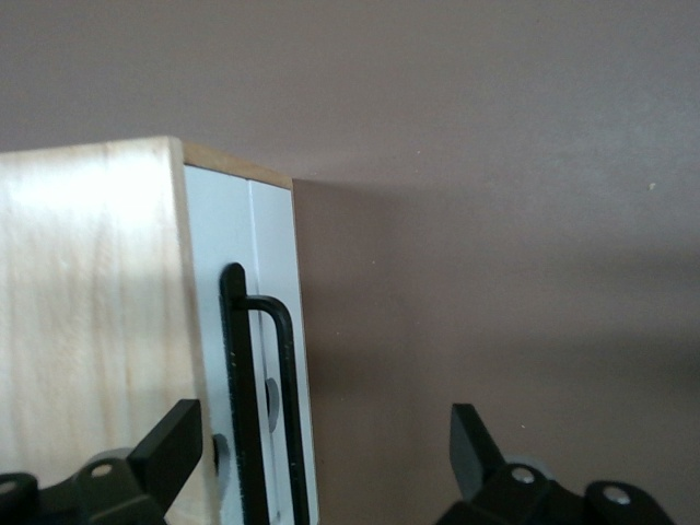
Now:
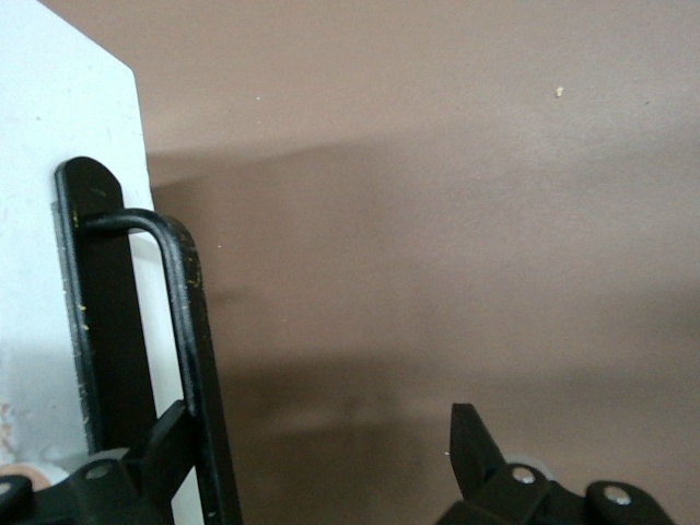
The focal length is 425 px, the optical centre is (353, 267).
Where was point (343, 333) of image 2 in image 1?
[461, 338]
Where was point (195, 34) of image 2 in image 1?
[370, 90]
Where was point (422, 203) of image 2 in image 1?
[534, 254]
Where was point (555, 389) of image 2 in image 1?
[605, 395]
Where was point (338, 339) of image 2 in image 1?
[457, 342]
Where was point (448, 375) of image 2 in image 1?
[533, 377]
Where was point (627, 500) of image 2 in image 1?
on the gripper
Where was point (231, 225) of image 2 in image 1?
[384, 249]
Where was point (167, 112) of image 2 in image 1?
[341, 151]
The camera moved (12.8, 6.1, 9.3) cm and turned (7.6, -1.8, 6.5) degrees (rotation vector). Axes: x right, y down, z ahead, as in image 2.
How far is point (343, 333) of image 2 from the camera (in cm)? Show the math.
Match in image 1: (461, 338)
Lens distortion: small
Corrected for the turn = (461, 338) rotated by (-7.6, 1.8, -6.5) degrees = (490, 384)
Shift in x = 490 - 343 = 147 px
Pixels from centre = 490 - 353 = 137 px
Depth = (focal length * move right - pixels from centre * move ahead) / shift = (425 * 12.8 - 137 * 9.3) / 147 = (5440 - 1274.1) / 147 = 4165.9 / 147 = 28.3 cm
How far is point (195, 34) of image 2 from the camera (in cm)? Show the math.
Match in image 1: (370, 90)
Lens distortion: small
Corrected for the turn = (370, 90) rotated by (-7.6, 1.8, -6.5) degrees = (366, 151)
Shift in x = 366 - 195 = 171 px
Pixels from centre = 366 - 353 = 13 px
Depth = (focal length * move right - pixels from centre * move ahead) / shift = (425 * 12.8 - 13 * 9.3) / 171 = (5440 - 120.9) / 171 = 5319.1 / 171 = 31.1 cm
